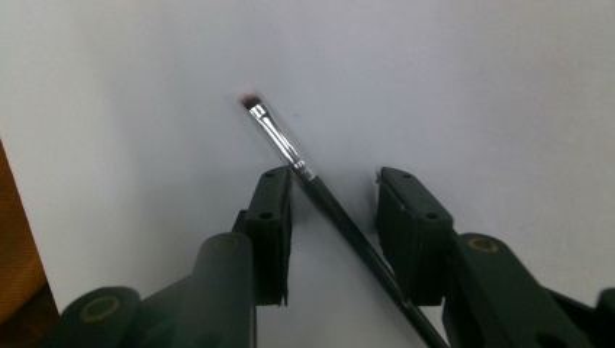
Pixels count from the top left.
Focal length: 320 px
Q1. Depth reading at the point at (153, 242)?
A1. ~0.116 m

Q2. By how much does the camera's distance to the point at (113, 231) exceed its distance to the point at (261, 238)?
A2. ~0.047 m

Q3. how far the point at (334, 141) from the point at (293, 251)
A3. ~0.042 m

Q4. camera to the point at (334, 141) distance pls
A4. ~0.109 m

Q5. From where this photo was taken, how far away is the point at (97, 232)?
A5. ~0.117 m

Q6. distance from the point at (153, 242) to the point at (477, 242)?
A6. ~0.107 m

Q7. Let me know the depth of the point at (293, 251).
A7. ~0.115 m

